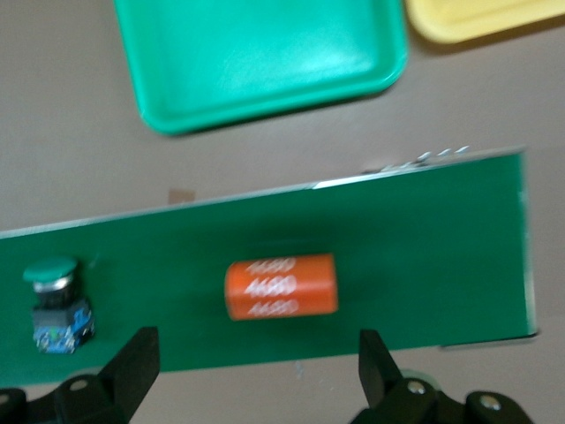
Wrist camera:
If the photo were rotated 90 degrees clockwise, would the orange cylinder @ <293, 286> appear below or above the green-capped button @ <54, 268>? below
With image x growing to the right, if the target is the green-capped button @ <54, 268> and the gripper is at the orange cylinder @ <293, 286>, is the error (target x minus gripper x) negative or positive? negative
